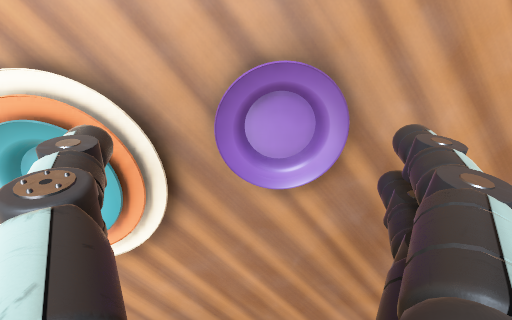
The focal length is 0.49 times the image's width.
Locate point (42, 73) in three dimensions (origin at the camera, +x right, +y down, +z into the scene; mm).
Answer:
(-141, -57, 172)

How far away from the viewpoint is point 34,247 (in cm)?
6.2

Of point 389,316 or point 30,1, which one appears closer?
point 389,316

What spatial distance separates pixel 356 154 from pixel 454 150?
112 millimetres

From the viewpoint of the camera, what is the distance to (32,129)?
18.0cm

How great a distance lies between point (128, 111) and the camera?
0.664ft

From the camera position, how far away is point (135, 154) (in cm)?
20.1

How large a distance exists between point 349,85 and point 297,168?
0.244ft

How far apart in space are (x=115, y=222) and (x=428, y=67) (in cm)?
27.2

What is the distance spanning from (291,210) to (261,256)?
0.216ft

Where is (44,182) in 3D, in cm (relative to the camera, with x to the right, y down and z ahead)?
(-6.9, 0.7, 8.5)

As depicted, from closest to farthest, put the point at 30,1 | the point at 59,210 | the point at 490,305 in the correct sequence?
the point at 490,305 < the point at 59,210 < the point at 30,1

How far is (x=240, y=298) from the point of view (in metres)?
0.30

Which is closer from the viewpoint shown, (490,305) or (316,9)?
(490,305)

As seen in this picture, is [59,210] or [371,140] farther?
[371,140]

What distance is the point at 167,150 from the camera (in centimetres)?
21.8

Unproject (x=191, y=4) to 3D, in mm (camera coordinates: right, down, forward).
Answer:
(-43, -102, 171)

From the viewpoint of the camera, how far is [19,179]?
8.7 centimetres

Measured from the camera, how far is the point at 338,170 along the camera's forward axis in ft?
0.75

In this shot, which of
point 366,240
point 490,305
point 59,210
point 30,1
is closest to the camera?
point 490,305

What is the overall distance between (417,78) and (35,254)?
0.766 feet

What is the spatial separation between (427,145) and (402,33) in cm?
10.7

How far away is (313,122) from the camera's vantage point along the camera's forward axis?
0.667ft
